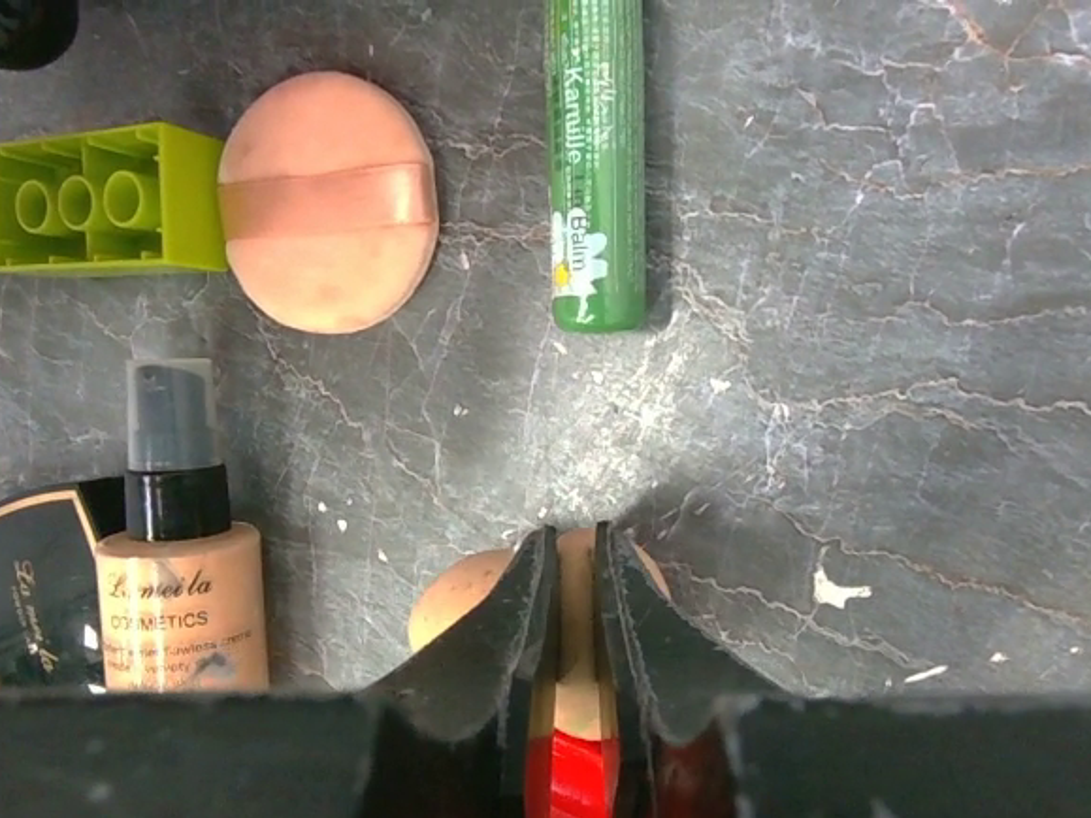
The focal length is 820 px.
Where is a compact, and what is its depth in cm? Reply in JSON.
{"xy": [25, 568], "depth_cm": 22.1}
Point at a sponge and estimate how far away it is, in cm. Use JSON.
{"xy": [447, 594], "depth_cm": 16.0}
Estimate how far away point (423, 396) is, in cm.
19.0
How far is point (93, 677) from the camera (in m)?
0.216
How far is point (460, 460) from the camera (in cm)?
18.8
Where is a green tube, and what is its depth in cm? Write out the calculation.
Position in the image: (598, 159)
Endpoints: (549, 166), (645, 166)
Size in pixels = 645 - 549 = 96 px
Actual size ≈ 1.8 cm
Distance from the camera = focal length × actual size / size in pixels = 820 × 1.8 / 96 = 15.4 cm
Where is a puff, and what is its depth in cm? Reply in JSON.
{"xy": [326, 198], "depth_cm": 18.0}
